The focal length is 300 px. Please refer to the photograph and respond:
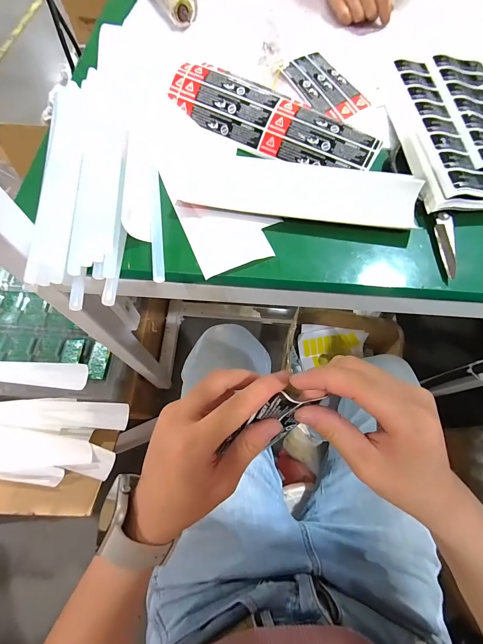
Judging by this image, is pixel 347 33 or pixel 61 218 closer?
pixel 61 218

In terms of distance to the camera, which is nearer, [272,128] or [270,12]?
[272,128]

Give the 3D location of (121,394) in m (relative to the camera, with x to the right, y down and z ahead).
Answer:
(-0.304, 0.182, 0.765)

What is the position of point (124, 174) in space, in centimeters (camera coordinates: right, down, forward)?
(-13.2, -16.6, 34.1)

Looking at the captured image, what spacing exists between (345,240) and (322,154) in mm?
108

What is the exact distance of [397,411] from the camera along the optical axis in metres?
0.17

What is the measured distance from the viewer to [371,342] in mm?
1045

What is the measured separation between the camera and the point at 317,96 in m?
0.39

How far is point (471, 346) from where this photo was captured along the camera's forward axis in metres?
1.13

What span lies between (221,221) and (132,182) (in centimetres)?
11.2

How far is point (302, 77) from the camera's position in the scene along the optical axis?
0.40m

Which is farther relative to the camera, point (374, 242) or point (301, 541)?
point (301, 541)

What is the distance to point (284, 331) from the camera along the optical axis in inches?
45.61

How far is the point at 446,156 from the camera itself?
12.86 inches

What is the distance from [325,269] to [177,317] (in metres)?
0.82

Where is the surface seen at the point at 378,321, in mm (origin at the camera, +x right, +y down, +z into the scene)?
(422, -3, 933)

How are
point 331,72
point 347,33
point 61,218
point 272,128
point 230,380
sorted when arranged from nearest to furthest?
point 230,380 < point 61,218 < point 272,128 < point 331,72 < point 347,33

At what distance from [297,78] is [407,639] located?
66.0 cm

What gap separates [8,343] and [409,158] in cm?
92.0

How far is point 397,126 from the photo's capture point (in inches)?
14.72

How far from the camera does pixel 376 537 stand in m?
0.38

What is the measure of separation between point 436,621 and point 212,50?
78.7 cm

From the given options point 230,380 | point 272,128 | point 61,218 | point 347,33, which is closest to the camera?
point 230,380
